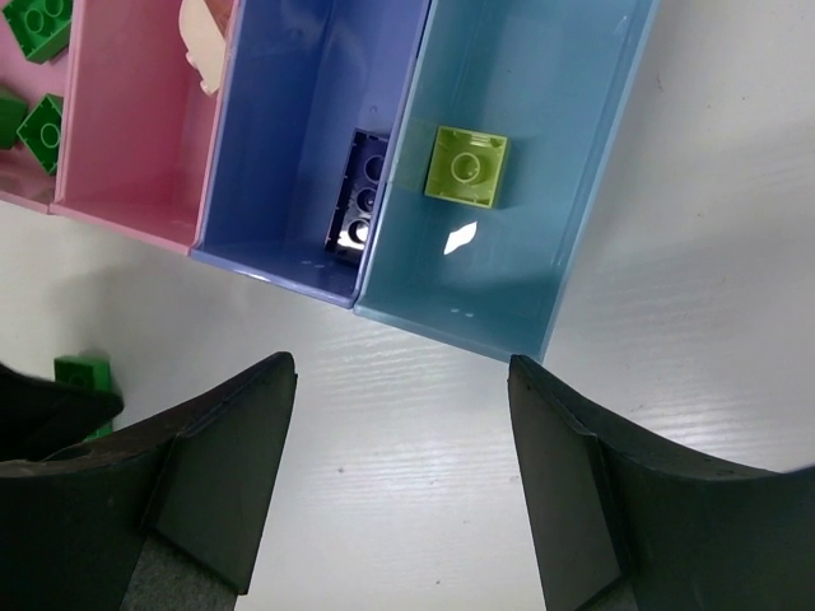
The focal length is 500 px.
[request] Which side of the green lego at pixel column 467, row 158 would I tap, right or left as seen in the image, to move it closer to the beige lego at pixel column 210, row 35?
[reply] right
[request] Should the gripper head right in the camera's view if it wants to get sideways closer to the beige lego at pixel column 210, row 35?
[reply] no
